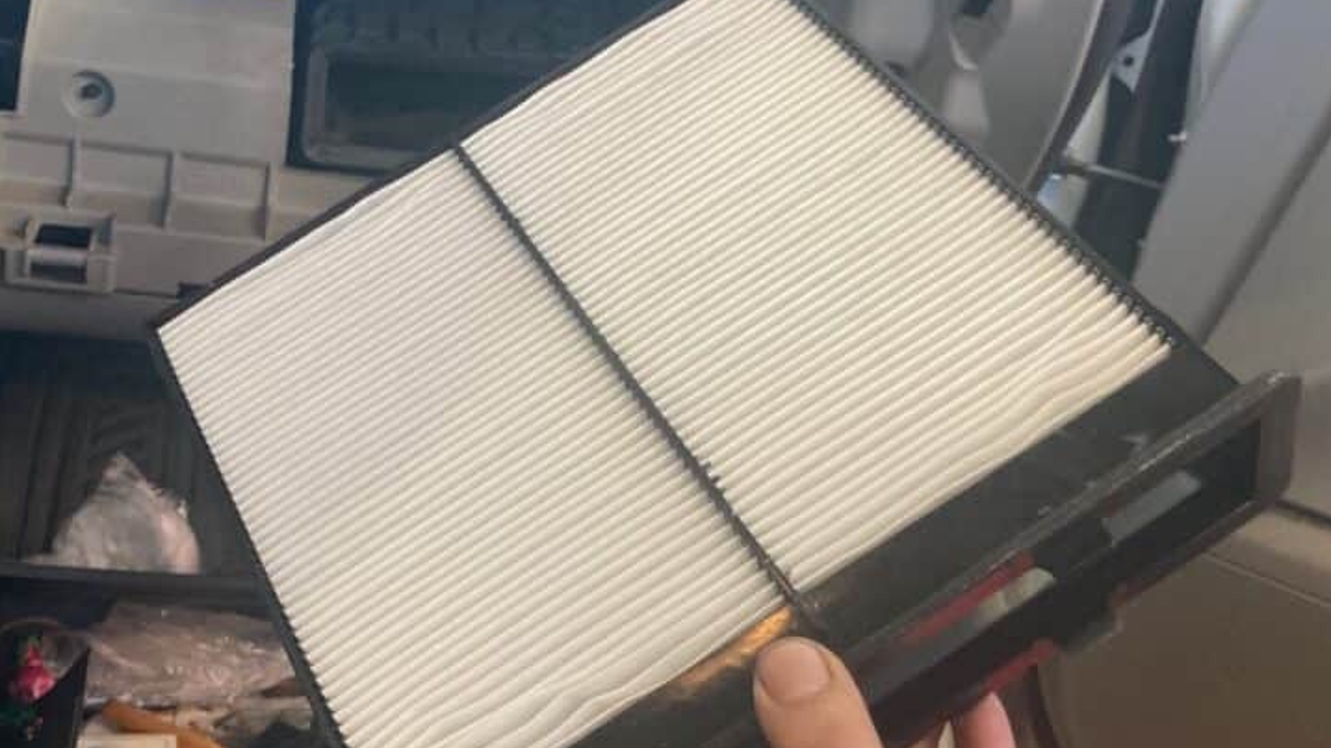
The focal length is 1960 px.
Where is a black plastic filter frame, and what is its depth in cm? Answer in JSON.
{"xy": [865, 607], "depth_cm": 42.7}
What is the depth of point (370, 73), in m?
0.702
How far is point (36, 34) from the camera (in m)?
0.656
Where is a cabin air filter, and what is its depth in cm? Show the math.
Pixel: (676, 457)
Edge pixels: (296, 648), (1086, 260)
Size in the image = sqrt((1086 - 296)**2 + (648 - 260)**2) = 880 px
Real size ~ 20.7 cm
Depth = focal length * real size / size in the image = 1960 * 20.7 / 880 = 46.1 cm
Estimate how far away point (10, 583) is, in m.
0.666
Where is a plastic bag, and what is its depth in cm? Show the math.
Pixel: (193, 665)
Edge pixels: (90, 641), (307, 702)
Size in the image = sqrt((307 - 90)**2 + (702 - 641)**2) = 225 px
Real size ~ 7.9 cm
Depth = focal length * real size / size in the image = 1960 * 7.9 / 225 = 68.8 cm
